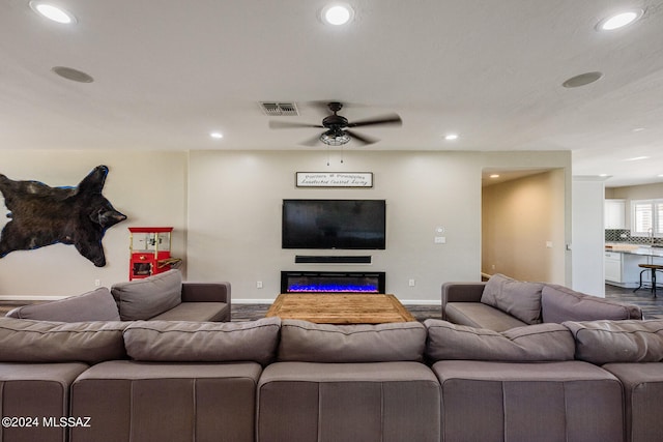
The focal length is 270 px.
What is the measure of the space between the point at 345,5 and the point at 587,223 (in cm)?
571

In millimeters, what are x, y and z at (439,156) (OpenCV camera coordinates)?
(1837, -1090, 4602)

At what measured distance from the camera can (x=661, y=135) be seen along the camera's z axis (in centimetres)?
356

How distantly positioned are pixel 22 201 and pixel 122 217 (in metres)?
1.73

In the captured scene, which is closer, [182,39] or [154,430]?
[154,430]

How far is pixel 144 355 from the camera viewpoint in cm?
116

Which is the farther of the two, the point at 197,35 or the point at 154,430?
the point at 197,35

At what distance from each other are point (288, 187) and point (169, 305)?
251 centimetres

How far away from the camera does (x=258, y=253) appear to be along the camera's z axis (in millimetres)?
4609

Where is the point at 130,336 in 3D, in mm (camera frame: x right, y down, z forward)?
(-879, 506, 1183)

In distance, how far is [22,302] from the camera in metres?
4.54

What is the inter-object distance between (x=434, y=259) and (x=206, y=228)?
3898mm

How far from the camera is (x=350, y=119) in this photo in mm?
3086

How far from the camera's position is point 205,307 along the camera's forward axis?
111 inches

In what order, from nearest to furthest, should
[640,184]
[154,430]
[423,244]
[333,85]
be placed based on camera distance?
[154,430] < [333,85] < [423,244] < [640,184]

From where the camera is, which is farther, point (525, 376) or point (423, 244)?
point (423, 244)

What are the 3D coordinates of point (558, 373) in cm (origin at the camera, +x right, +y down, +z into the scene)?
(93, 63, 111)

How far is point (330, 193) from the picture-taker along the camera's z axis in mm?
4609

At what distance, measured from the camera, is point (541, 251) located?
5.02 meters

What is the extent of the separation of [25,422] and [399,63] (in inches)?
109

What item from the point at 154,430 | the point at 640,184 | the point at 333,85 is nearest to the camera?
the point at 154,430

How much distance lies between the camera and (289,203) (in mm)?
4559

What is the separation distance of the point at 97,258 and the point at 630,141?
8.45 meters
